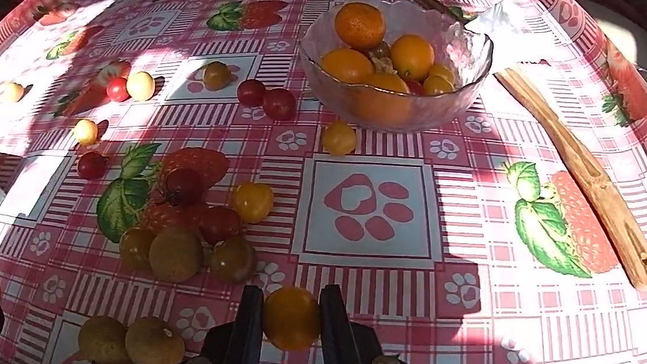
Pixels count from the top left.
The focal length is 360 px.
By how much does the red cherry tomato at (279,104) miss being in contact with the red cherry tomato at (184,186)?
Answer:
6.4 cm
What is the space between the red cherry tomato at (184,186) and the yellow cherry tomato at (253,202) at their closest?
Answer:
2.5 cm
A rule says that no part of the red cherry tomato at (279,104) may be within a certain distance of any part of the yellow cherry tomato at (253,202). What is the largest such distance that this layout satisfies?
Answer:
6.6 cm
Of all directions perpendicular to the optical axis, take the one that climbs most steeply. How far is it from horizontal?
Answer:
39°
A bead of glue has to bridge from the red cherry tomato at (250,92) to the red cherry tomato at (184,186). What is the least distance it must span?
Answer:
7.1 cm
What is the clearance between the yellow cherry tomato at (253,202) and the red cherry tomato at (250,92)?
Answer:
8.3 cm
